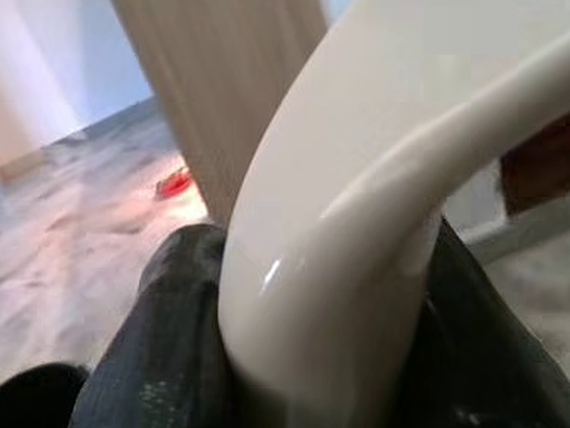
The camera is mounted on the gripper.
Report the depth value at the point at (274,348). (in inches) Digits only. 2.4
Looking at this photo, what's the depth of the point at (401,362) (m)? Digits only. 0.065
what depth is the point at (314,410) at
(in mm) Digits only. 64
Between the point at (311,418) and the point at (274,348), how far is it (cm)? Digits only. 1.0
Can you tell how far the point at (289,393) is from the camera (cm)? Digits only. 6.3
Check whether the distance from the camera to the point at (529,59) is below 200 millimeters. yep
